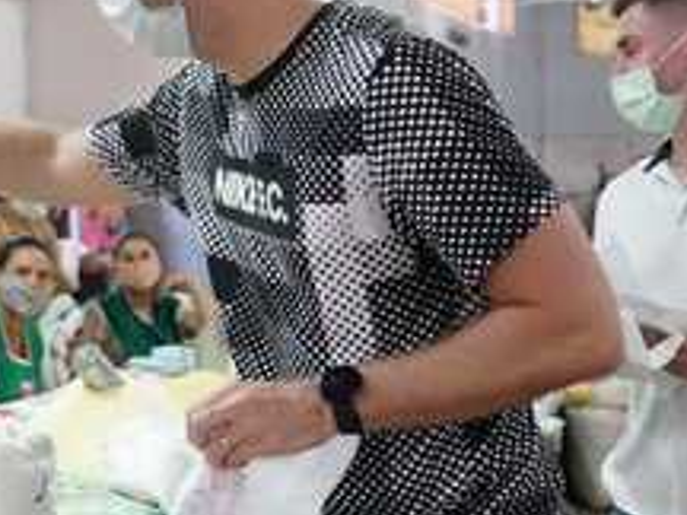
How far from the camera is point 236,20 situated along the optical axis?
4.59 feet

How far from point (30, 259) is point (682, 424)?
2.14 metres

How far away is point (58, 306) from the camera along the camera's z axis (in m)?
4.21

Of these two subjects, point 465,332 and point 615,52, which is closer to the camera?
point 465,332

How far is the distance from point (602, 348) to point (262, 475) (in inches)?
13.7

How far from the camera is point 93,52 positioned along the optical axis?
29.4 feet

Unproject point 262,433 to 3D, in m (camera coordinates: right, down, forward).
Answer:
(-0.08, 0.16, 1.24)

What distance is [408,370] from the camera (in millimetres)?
1253

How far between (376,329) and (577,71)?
18958mm

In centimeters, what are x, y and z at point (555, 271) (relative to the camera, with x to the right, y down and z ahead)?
(19, 1, 128)

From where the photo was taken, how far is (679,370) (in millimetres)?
2230

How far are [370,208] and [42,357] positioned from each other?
2809mm

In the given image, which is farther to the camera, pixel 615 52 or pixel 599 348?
pixel 615 52

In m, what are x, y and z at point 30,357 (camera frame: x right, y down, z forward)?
(-0.92, 0.30, 3.87)

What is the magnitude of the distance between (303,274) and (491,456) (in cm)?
26

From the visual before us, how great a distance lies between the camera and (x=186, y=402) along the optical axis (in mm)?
2842

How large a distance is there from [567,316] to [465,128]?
0.20 metres

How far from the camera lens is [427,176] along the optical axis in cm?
127

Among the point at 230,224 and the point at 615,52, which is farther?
the point at 615,52

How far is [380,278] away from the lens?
1335mm

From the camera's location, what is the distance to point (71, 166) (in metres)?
1.82
